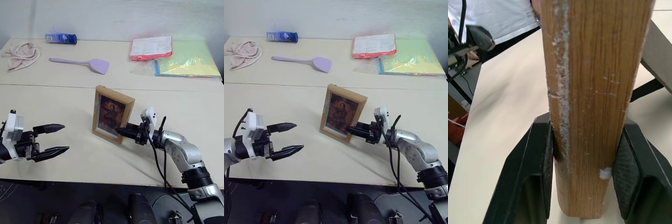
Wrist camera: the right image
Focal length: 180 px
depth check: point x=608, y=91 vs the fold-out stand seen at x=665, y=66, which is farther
The fold-out stand seen at x=665, y=66, I'd say.
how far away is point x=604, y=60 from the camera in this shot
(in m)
The camera is 0.056 meters from point x=604, y=60.
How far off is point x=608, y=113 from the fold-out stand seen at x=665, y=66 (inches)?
Roughly 3.2 inches.
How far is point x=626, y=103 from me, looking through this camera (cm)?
I'd say 6.2 centimeters.
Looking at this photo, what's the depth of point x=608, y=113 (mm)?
Estimated at 63 millimeters.
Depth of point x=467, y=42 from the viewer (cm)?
It's about 26.2 centimeters away.
